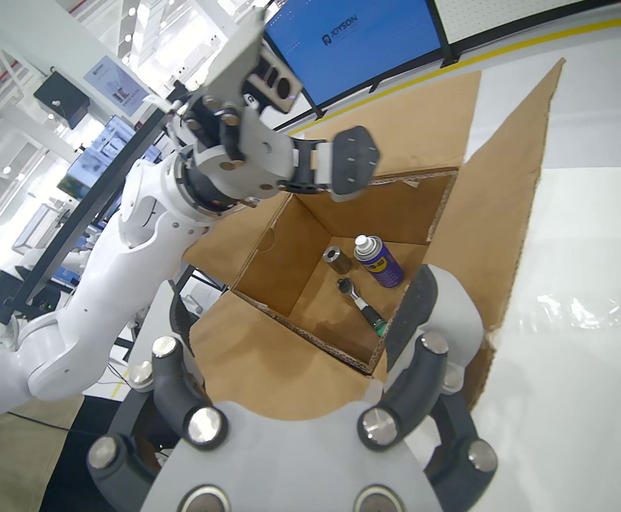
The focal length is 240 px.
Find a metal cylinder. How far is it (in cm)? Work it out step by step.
Location: (335, 256)
Edges: (326, 249), (348, 270)
Span in the image = √((348 - 326)² + (270 - 249)²) = 30 px
Physical span ≈ 6.0 cm
Depth = focal length · physical span / span in the image = 240 · 6.0 / 30 = 48.0 cm
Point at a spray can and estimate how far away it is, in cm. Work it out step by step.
Location: (371, 253)
Edges: (368, 270), (388, 250)
Span in the image = √((388 - 368)² + (270 - 250)²) = 28 px
Physical span ≈ 4.1 cm
Depth = focal length · physical span / span in the image = 240 · 4.1 / 28 = 35.1 cm
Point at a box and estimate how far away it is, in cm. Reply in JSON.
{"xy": [283, 347], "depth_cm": 26.1}
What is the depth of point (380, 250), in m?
0.33
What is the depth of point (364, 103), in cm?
229.0
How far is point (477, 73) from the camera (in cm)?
24.1
